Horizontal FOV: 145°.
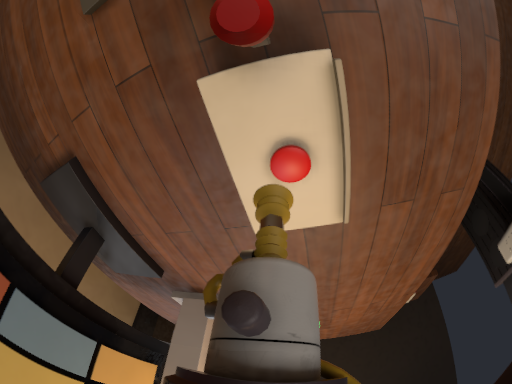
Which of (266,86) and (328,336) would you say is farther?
(328,336)

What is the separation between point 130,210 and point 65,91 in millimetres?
311

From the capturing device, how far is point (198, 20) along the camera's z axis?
18.7 centimetres

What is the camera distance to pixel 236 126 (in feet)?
0.65

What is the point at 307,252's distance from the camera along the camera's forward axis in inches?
17.44

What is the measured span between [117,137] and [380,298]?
3.152 ft

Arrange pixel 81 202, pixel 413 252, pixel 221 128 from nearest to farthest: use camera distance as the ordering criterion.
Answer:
pixel 221 128
pixel 81 202
pixel 413 252

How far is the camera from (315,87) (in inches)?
6.51

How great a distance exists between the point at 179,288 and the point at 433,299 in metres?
2.20

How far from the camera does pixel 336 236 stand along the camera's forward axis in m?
0.40

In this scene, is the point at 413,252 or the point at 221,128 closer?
the point at 221,128

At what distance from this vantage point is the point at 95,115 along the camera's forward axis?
27.3cm

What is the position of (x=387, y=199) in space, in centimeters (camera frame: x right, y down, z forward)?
(25.1, 1.4, 33.1)

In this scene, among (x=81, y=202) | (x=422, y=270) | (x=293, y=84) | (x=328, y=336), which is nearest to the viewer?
(x=293, y=84)

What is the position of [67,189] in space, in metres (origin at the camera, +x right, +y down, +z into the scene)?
(-0.482, -0.006, 0.361)

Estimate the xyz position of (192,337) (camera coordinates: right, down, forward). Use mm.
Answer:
(-202, 462, 508)

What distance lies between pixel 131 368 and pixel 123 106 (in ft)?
2.24

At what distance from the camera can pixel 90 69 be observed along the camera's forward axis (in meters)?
0.22

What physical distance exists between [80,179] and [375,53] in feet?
1.96

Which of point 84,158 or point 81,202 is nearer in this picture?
point 84,158

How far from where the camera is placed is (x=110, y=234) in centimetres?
44.5

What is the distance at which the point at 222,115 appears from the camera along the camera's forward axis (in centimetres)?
19.1

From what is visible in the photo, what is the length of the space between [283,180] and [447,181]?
372 millimetres
